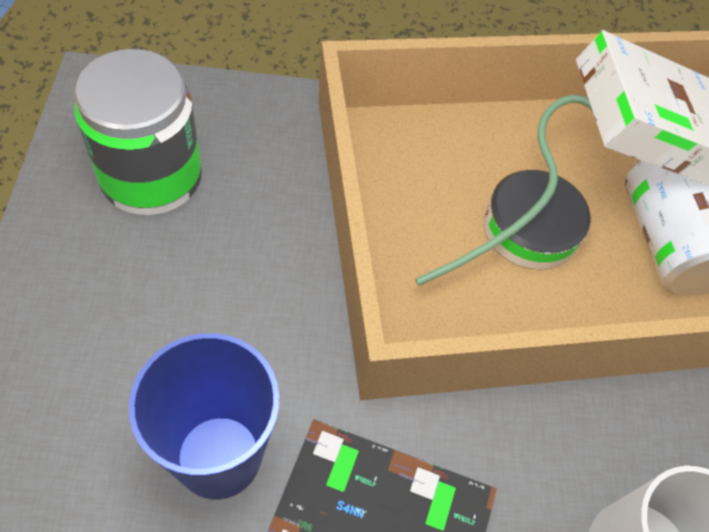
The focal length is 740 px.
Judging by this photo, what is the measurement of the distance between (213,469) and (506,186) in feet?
1.142

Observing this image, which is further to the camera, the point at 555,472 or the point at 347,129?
the point at 347,129

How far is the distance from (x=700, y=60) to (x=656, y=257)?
23.1cm

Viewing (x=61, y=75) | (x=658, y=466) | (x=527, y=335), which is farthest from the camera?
(x=61, y=75)

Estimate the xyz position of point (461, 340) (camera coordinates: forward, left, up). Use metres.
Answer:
(0.507, -0.073, -0.051)

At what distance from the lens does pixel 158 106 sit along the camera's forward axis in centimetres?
54.2

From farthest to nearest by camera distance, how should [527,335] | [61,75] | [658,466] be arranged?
1. [61,75]
2. [658,466]
3. [527,335]

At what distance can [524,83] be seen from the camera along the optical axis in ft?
2.312

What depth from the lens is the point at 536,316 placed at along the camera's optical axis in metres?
0.604

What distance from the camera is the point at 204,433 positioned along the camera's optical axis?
531 mm

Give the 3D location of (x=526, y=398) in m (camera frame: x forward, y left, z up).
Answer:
(0.570, -0.133, -0.102)

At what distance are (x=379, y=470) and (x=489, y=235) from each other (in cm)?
22.4

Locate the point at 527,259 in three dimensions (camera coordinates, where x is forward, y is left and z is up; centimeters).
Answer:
(61.2, -14.3, 0.5)

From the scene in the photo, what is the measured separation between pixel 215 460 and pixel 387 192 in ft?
0.896

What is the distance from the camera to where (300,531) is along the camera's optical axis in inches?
19.44

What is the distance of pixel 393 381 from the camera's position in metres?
0.533

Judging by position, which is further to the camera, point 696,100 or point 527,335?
point 696,100

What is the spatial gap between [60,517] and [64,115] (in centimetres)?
35.7

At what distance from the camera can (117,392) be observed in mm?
545

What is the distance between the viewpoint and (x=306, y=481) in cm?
51.1

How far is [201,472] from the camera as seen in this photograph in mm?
408

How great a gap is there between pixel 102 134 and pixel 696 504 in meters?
0.487
